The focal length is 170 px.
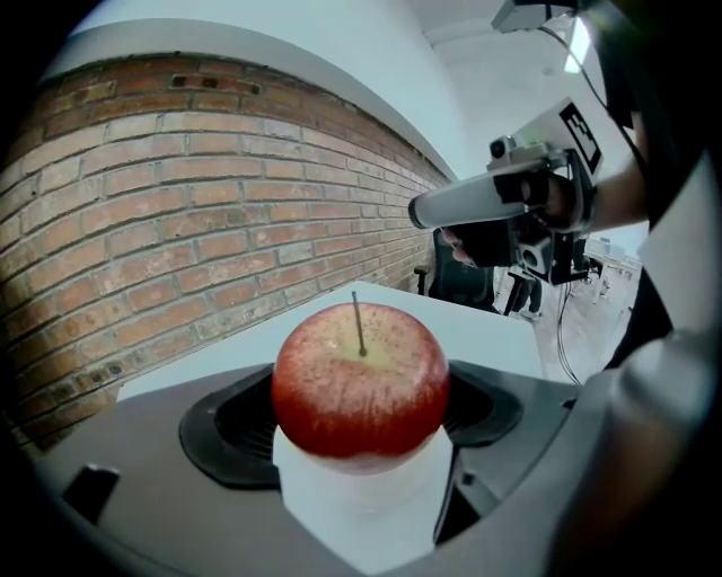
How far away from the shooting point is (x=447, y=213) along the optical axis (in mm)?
100

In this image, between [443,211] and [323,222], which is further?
[323,222]

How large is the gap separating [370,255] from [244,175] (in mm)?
547

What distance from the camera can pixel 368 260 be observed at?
73.0 cm

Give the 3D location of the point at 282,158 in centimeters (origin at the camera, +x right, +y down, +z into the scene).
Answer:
(-20.4, -33.6, 36.2)

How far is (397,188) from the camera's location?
0.814 meters

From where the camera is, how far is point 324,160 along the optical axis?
457 millimetres

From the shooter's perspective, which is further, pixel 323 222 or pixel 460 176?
pixel 460 176

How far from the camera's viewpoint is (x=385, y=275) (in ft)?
2.849

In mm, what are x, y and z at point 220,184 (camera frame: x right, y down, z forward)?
(-302, -221, 273)

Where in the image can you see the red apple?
(361, 383)

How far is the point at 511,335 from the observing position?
304 millimetres

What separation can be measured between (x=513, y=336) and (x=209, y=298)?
2.252 feet

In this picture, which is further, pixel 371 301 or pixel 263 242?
pixel 371 301

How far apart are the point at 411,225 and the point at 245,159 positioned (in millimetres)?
927

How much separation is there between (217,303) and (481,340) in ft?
1.924

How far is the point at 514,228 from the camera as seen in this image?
0.426 feet

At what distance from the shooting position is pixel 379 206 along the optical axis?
72.1 centimetres
